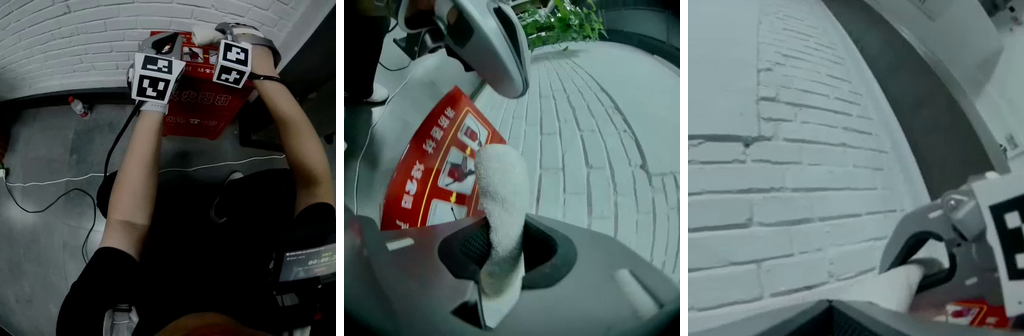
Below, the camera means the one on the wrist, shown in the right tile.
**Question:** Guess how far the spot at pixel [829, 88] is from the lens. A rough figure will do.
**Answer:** It's about 60cm away.

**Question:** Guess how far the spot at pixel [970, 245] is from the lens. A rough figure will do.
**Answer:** It's about 13cm away.

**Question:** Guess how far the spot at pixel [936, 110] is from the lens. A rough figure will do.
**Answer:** It's about 55cm away.

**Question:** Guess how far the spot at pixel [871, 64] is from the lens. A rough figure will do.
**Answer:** It's about 78cm away.

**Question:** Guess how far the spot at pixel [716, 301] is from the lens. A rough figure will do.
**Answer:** It's about 17cm away.

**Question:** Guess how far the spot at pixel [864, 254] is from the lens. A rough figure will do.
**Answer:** It's about 35cm away.

